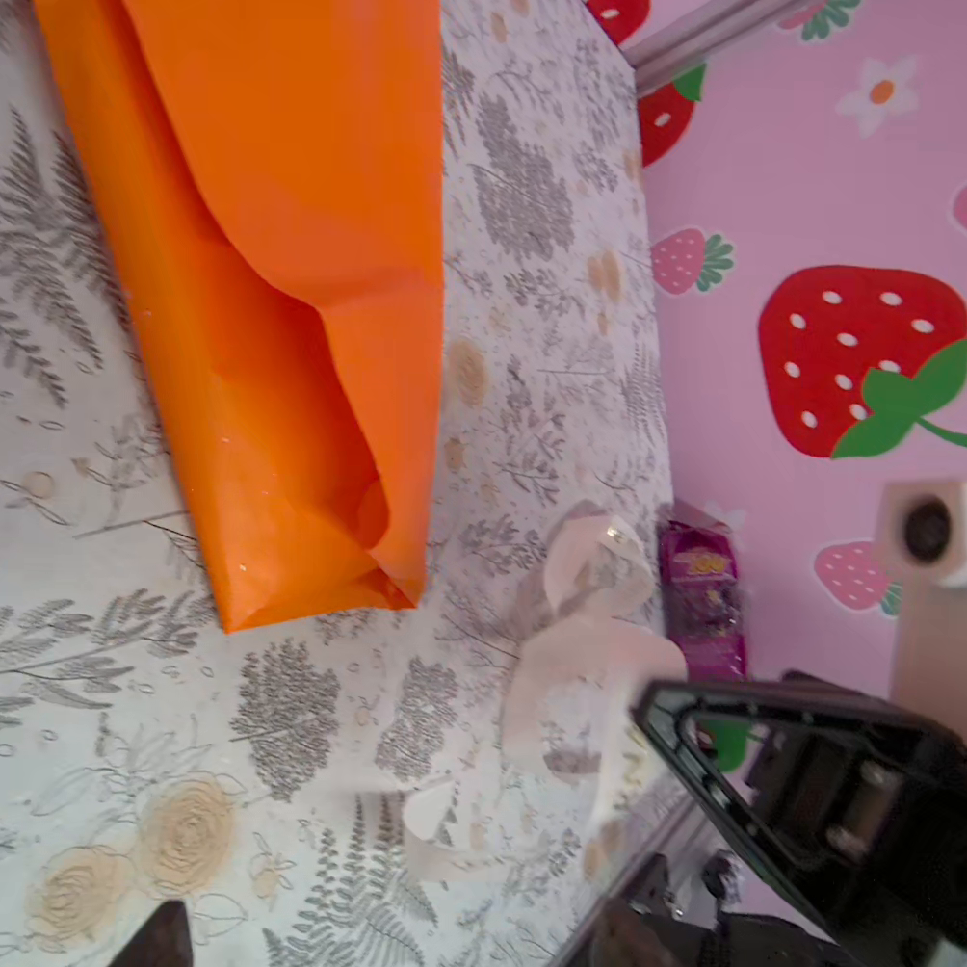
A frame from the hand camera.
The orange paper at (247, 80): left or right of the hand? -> left
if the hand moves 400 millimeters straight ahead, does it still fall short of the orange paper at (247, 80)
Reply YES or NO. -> NO
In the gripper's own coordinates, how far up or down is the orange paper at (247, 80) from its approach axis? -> up: 127 millimeters
